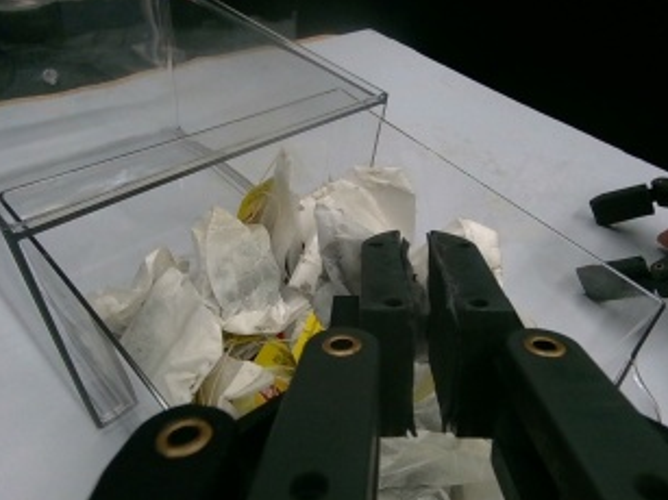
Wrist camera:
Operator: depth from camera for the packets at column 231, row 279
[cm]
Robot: ~18.3 centimeters
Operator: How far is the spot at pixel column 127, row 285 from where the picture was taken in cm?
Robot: ~19.1 centimeters
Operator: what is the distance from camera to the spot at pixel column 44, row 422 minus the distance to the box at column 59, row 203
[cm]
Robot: ~6.3 centimeters
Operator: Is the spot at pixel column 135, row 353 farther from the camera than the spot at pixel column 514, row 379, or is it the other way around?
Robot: The spot at pixel column 135, row 353
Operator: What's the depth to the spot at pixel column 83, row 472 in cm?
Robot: ~19.1 centimeters
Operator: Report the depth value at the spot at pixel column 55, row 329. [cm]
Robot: ~15.1 centimeters
